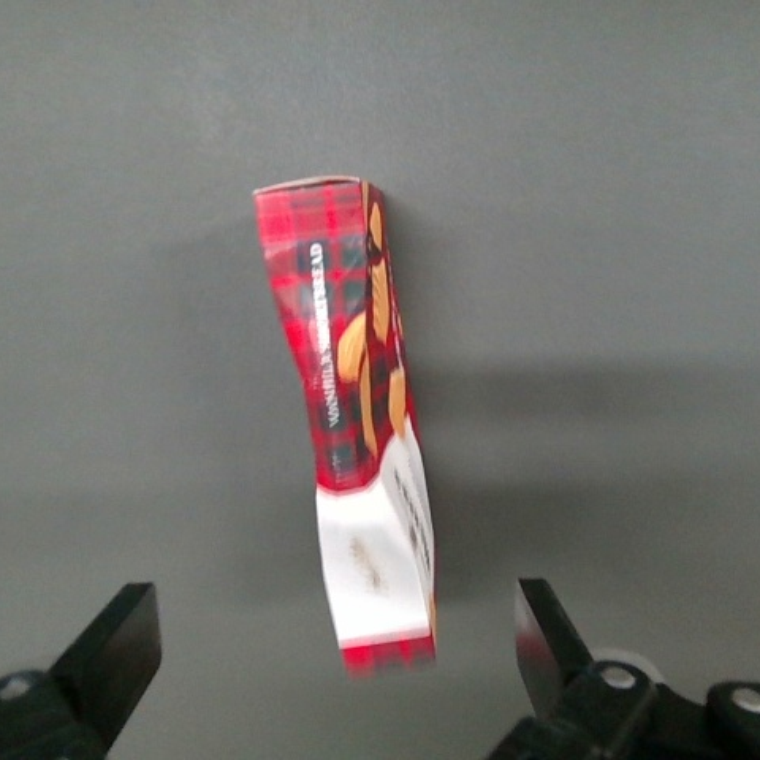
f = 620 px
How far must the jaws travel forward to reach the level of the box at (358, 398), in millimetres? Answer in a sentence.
For the fingertips to be even with the box at (358, 398), the arm must advance 84 millimetres.
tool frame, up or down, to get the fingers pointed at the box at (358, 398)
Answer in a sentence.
In the gripper frame, the vertical direction toward the box at (358, 398) is up.
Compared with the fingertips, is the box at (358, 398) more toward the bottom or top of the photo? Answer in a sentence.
The box at (358, 398) is closer to the top edge than the fingertips.
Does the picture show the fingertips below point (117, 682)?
No.
